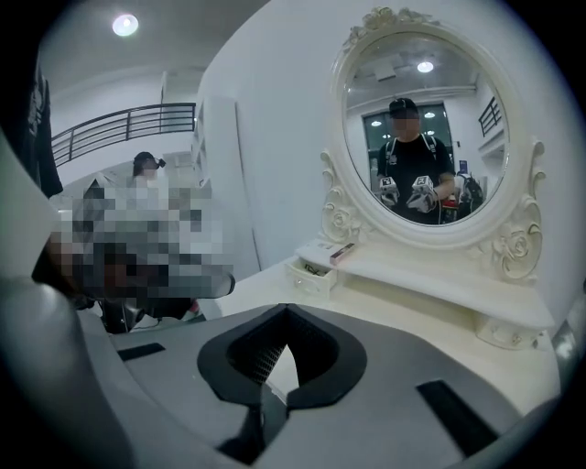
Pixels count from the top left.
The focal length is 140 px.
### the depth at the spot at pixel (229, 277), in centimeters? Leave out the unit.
12.8

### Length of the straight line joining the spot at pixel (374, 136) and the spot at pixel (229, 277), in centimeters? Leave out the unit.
48.3

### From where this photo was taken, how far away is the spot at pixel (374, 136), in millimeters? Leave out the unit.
316

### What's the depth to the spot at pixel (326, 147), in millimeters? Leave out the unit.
398

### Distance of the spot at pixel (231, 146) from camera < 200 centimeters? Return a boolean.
true

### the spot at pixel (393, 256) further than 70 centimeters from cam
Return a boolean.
false

